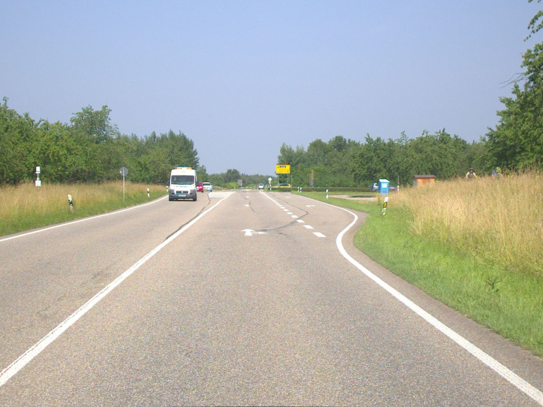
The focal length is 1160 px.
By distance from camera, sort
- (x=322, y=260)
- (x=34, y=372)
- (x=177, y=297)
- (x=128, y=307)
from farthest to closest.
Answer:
(x=322, y=260) → (x=177, y=297) → (x=128, y=307) → (x=34, y=372)

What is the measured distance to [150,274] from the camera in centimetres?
1866

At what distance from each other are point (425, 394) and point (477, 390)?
0.46 metres

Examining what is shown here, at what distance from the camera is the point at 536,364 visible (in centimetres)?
994

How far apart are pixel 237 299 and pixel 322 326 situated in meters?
2.86

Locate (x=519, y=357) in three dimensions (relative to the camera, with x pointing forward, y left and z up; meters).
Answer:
(10.33, -2.19, -1.35)

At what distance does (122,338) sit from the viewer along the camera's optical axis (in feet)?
36.7

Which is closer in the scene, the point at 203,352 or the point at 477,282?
the point at 203,352

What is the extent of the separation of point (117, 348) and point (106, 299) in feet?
14.1

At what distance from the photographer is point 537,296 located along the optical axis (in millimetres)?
15537

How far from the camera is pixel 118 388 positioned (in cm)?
859

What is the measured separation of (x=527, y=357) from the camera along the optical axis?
34.0 ft

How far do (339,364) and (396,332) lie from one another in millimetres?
2380

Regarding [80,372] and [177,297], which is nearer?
[80,372]

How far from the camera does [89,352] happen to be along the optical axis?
1030cm

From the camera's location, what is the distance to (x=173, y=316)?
1314 centimetres

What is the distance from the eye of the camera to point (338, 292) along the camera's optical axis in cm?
1620

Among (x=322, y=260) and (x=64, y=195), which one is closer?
(x=322, y=260)

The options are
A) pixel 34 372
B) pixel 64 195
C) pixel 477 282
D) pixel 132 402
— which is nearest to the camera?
pixel 132 402

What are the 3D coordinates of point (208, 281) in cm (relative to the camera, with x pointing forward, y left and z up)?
(1761, 95, -118)

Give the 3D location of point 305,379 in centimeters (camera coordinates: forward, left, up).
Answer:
(905, -27, -136)

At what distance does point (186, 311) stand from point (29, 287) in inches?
139

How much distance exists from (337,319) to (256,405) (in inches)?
204
